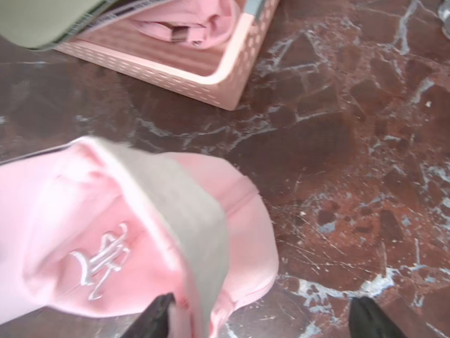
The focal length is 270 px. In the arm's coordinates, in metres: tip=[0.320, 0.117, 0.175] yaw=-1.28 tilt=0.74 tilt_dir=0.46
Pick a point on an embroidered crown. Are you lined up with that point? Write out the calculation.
Embroidered crown: pixel (49, 234)
Where the gripper would land, going straight down: (290, 259)
Gap right in the image: about -0.115 m
Gap up in the image: about 0.022 m
Image right, in the arm's axes = (cos(yaw), sin(yaw)) = (cos(-1.28), sin(-1.28)) = (0.287, -0.958)
Image up, in the arm's axes = (-sin(yaw), cos(yaw)) = (0.958, 0.287)
Move = gap right * image right + gap up * image up = -0.115 * (0.287, -0.958) + 0.022 * (0.958, 0.287) = (-0.012, 0.116) m
Target = tip + move = (0.320, 0.117) + (-0.012, 0.116) = (0.308, 0.233) m
Length of the move = sqrt((-0.012)^2 + 0.116^2) = 0.117 m
Lined up (within 0.02 m)? 0.117 >= 0.02, so no
